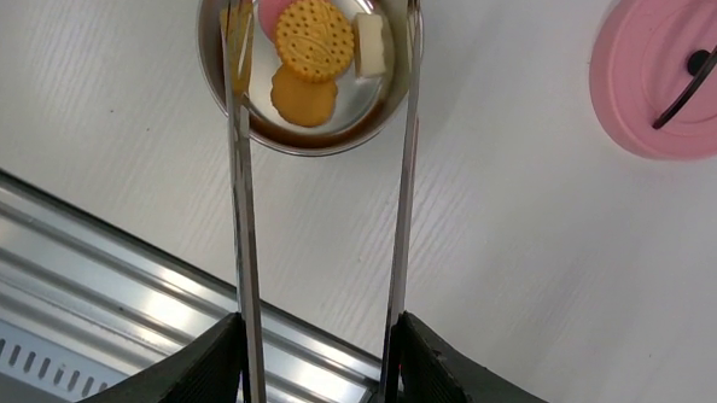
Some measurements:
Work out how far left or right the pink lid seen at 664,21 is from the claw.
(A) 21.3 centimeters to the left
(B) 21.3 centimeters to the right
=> B
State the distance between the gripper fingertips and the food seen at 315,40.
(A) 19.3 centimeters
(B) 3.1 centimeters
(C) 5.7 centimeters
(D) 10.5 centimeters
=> A
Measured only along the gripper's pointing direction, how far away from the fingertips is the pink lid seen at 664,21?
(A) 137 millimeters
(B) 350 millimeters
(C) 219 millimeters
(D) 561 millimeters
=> C
